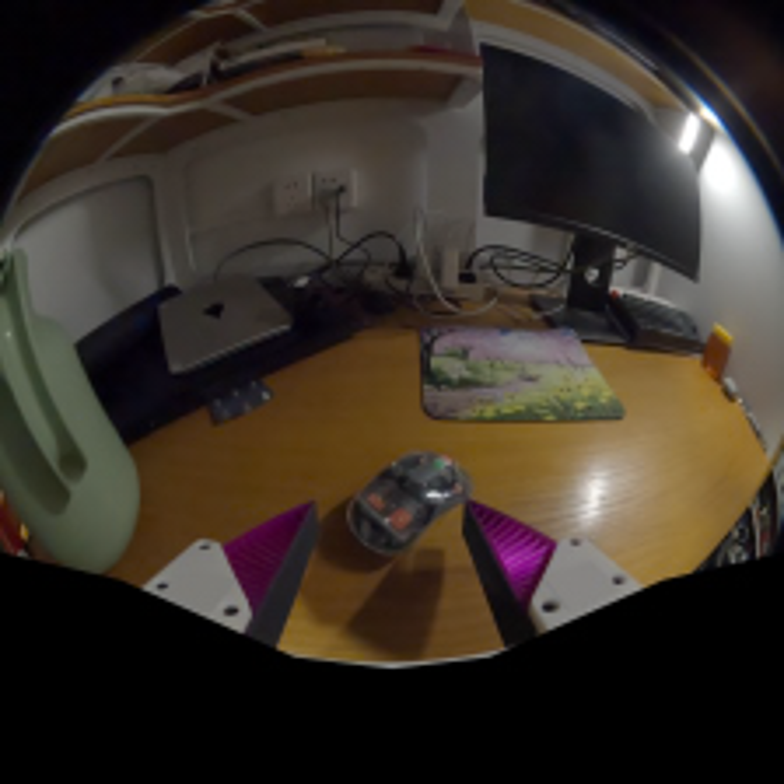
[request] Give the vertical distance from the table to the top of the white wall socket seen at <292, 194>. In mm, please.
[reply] Its top is 248 millimetres up.
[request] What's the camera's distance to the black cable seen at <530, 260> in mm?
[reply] About 628 millimetres.
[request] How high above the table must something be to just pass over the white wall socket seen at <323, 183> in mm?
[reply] It reaches 249 millimetres.
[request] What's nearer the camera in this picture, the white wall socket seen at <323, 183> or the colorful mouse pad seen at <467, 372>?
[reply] The colorful mouse pad is closer to the camera.
